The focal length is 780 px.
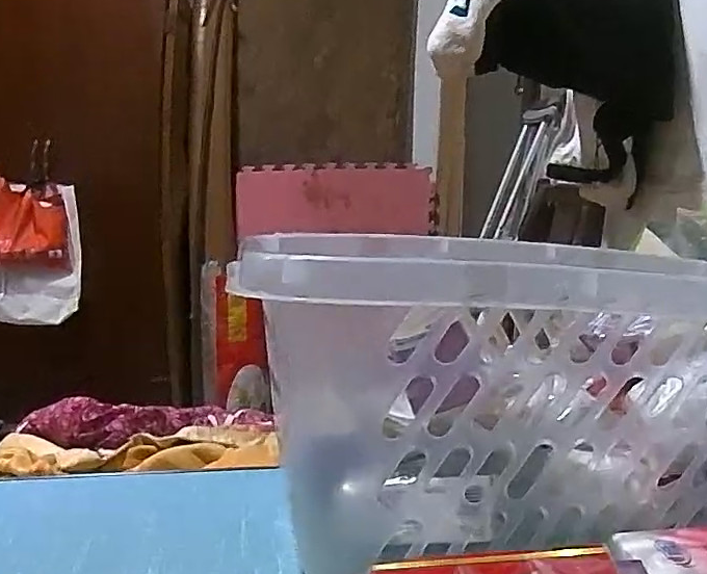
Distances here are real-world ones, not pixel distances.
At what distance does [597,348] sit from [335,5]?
9.332 feet

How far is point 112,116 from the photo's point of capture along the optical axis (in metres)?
2.344

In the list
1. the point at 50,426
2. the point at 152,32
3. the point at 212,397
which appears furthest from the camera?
the point at 212,397

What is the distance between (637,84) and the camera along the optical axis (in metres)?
1.351

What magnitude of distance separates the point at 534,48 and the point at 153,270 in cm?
147.1

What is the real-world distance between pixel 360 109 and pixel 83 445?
2007mm

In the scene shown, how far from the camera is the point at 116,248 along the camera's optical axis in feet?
7.814

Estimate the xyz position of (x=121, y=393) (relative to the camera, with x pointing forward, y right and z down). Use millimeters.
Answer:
(2414, -752, 305)

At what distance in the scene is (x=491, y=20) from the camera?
130.6cm

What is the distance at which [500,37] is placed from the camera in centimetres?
131.7

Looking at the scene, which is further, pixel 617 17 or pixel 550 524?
pixel 617 17

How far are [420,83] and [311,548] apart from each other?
112.12 inches

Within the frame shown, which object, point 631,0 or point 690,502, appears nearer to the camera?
point 690,502

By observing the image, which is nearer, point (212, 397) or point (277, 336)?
point (277, 336)

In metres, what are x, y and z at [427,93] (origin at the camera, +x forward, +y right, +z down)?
(2.984, 0.260, -0.767)

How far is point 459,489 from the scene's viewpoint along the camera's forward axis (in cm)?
27.1

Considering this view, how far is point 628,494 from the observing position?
0.284 m

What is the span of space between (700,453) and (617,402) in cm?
4.9

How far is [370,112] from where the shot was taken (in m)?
2.950

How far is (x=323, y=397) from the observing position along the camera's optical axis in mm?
266

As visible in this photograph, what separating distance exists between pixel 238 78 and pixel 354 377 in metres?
2.757

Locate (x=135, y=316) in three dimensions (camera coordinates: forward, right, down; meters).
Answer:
(2.406, -0.691, 0.066)

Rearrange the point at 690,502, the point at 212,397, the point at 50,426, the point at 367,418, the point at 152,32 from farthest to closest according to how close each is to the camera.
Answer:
the point at 212,397 → the point at 152,32 → the point at 50,426 → the point at 690,502 → the point at 367,418
